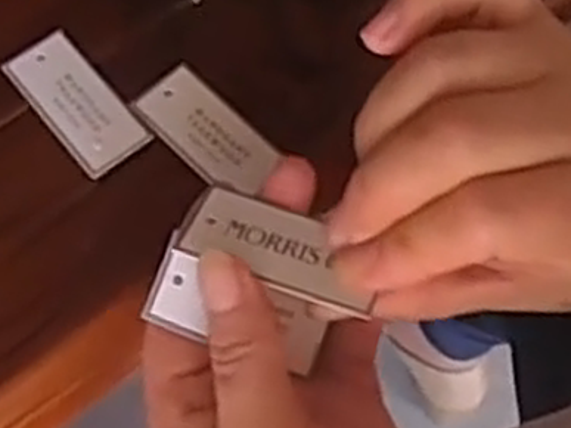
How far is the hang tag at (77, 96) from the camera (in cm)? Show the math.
Opposite edges: (29, 47), (125, 160)
Actual size ≈ 5.3 cm
Size in pixels = sqrt((125 - 29)^2 + (160 - 47)^2) = 148 px
Focal length ≈ 1120 px
Distance = focal length * actual size / size in pixels = 1120 * 5.3 / 148 = 40.1 cm
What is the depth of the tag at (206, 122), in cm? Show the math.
Opposite edges: (153, 85), (263, 188)
Actual size ≈ 5.3 cm
Size in pixels = sqrt((263 - 153)^2 + (188 - 85)^2) = 151 px
Distance = focal length * actual size / size in pixels = 1120 * 5.3 / 151 = 39.3 cm
